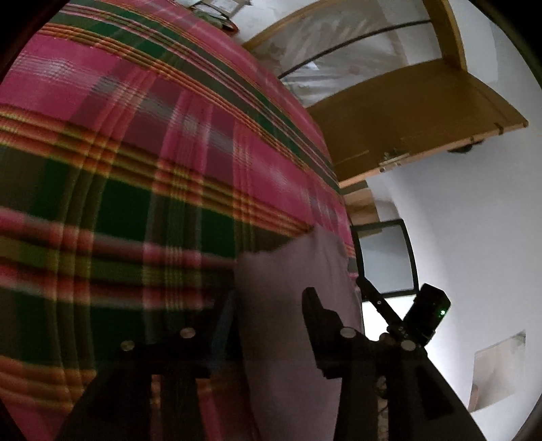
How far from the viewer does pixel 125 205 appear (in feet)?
0.349

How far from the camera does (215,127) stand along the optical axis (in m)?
0.191

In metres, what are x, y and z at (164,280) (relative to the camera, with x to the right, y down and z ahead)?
(-0.066, 0.027, 0.117)

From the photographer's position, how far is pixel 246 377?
13.4 cm

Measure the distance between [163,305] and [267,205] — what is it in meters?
0.155

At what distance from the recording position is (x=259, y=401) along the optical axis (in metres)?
0.123

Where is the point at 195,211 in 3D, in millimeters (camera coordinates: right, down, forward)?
(-56, -21, 151)

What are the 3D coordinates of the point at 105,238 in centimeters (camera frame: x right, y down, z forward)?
(-9.3, 0.0, 9.2)

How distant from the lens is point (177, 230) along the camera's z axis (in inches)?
5.31

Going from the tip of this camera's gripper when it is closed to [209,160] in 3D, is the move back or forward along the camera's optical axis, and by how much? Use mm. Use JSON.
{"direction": "forward", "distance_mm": 45}

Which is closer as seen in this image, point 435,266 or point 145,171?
point 145,171

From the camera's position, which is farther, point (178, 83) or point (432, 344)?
point (432, 344)

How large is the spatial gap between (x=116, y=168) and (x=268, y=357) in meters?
0.171

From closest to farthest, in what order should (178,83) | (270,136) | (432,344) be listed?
(178,83), (270,136), (432,344)

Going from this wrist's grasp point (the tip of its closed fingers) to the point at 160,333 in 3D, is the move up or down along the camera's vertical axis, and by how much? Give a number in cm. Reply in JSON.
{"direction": "down", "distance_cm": 2.3}

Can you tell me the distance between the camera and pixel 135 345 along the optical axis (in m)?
0.071

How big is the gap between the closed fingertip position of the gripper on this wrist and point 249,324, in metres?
0.031

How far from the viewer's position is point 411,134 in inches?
31.47

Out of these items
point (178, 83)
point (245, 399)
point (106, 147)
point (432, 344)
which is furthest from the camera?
point (432, 344)

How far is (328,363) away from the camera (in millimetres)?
72

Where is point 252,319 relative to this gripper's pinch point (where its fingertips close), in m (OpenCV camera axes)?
(-0.012, 0.023, 0.010)

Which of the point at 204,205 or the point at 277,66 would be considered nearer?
the point at 204,205

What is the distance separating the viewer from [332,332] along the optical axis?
0.085m

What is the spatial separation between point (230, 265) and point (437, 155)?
1482mm

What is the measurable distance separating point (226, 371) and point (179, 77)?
284mm

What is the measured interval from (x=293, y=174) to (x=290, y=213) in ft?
0.267

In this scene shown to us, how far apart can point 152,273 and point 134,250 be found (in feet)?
0.060
